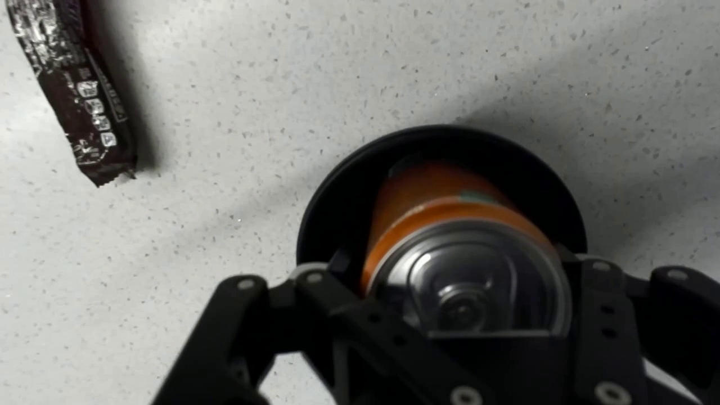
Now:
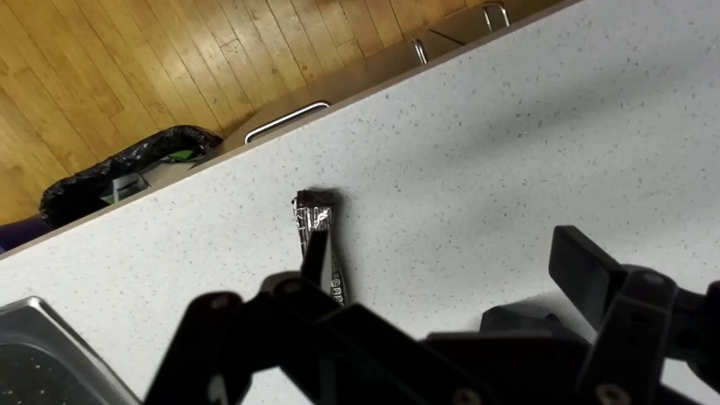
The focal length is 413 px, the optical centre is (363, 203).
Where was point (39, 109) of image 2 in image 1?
out of view
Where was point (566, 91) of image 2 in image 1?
out of view
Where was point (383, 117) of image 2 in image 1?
out of view
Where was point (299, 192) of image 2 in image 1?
out of view
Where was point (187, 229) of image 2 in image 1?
out of view
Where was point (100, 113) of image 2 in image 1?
hidden
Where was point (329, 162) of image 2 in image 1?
out of view
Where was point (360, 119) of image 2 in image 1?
out of view
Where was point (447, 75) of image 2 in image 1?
out of view
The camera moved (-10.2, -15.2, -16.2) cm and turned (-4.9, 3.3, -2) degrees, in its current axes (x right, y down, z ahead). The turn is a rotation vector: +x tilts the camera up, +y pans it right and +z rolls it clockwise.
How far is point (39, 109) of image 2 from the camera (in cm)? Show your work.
Match in image 1: out of view, so can't triangulate
Estimated depth ≈ 119.7 cm
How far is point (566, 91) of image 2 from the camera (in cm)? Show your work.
Match in image 1: out of view, so can't triangulate
Estimated depth ≈ 29.7 cm
